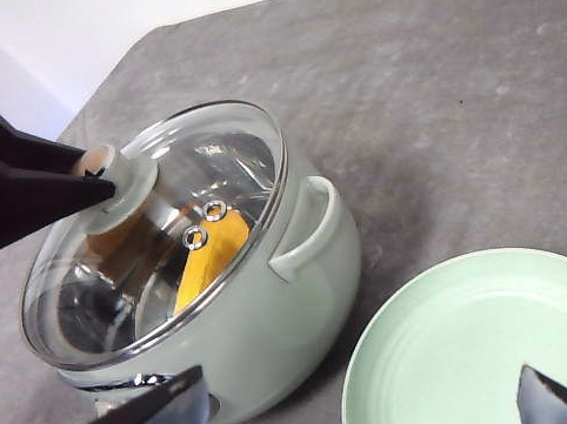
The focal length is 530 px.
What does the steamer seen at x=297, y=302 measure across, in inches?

Around 8.4in

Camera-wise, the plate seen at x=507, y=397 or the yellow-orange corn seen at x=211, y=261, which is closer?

The plate

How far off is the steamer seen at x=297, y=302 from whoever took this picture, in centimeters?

Around 36.0cm

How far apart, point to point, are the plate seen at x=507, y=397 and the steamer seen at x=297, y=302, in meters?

Around 0.152m

